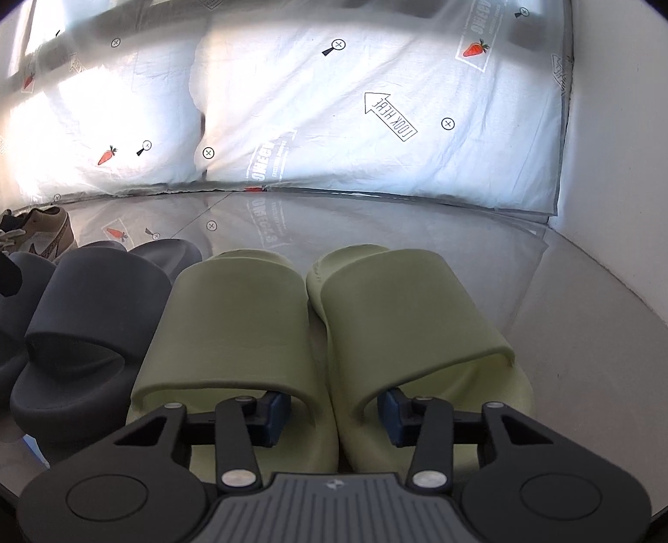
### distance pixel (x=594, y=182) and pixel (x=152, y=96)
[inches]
Approximately 41 inches.

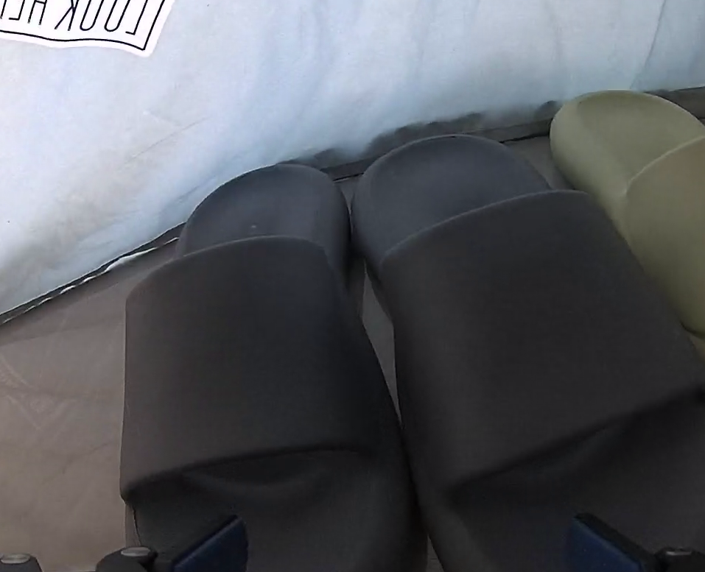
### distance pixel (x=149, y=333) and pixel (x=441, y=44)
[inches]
Approximately 8 inches.

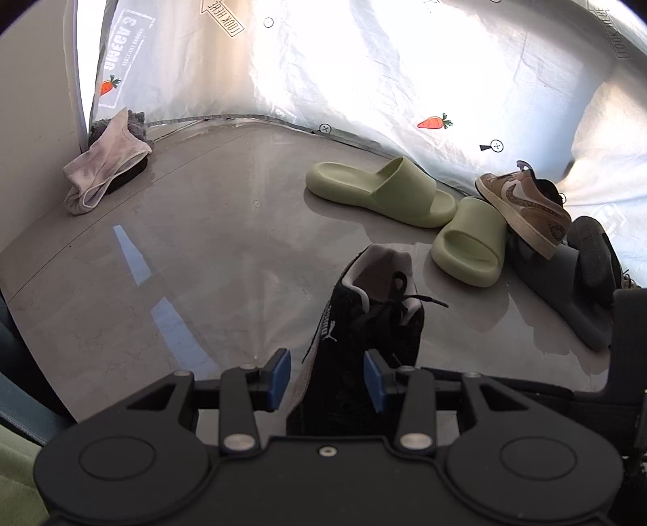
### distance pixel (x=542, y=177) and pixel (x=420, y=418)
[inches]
Approximately 27 inches.

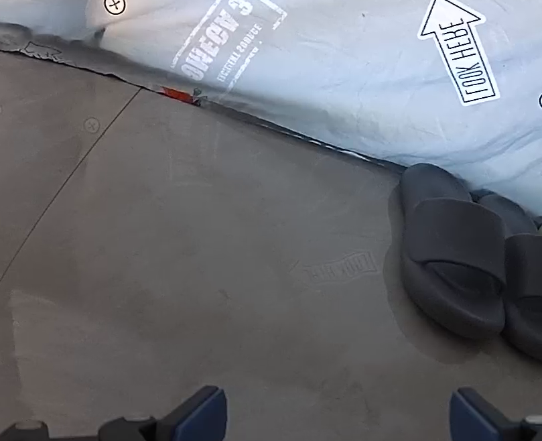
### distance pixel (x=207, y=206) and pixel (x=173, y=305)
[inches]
Approximately 5 inches.

